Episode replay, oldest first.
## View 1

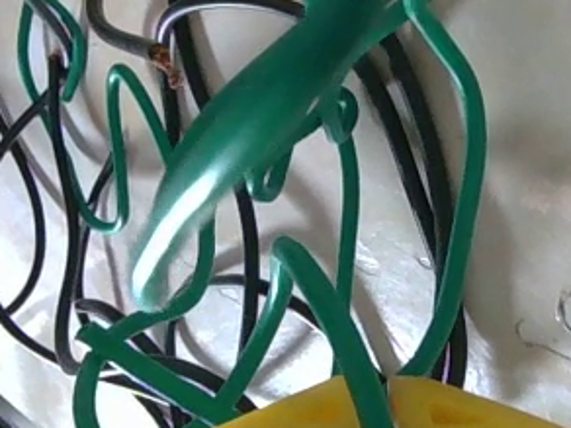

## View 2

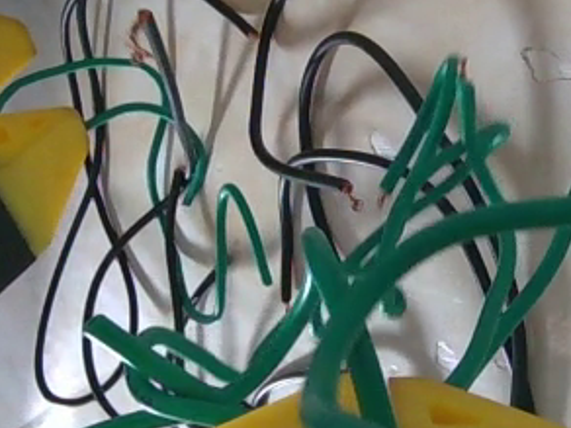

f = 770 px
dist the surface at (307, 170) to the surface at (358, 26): 44 mm.
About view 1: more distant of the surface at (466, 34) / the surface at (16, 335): The surface at (16, 335).
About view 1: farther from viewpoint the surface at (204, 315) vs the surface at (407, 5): The surface at (204, 315).
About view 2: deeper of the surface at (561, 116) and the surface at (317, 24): The surface at (317, 24).
